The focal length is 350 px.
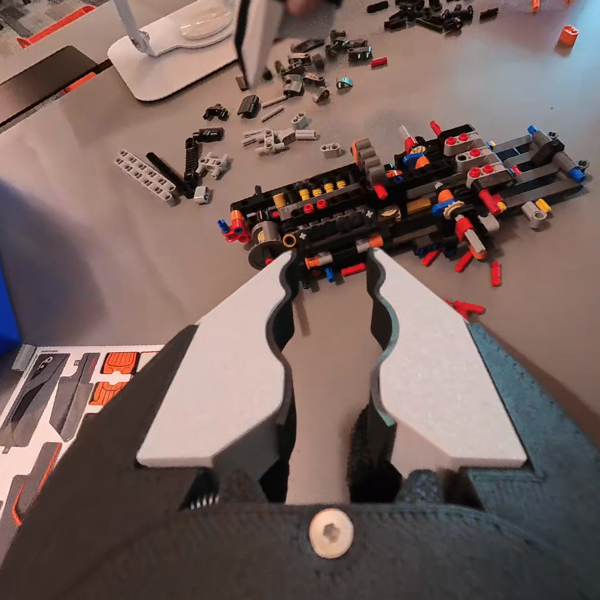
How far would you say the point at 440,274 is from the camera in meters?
0.206

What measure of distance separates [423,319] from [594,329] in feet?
0.473

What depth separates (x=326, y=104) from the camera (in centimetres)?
30.6

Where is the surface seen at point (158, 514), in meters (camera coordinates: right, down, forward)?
(-0.021, 0.033, 0.058)

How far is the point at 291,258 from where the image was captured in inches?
4.89

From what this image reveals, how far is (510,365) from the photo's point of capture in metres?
0.077

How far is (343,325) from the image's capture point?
0.681 feet

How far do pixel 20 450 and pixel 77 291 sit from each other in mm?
105

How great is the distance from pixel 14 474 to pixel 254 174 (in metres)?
0.243

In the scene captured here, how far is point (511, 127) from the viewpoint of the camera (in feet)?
0.797

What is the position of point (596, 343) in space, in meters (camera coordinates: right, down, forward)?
(0.153, 0.022, 0.166)

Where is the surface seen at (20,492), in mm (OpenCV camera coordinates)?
(-149, 103, 211)

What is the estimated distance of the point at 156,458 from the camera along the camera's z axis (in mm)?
66

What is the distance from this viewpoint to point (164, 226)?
284 millimetres

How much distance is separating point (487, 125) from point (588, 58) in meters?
0.109

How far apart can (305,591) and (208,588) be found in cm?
1.2

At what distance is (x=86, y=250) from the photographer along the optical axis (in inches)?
11.51

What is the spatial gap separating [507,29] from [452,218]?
24.4 centimetres
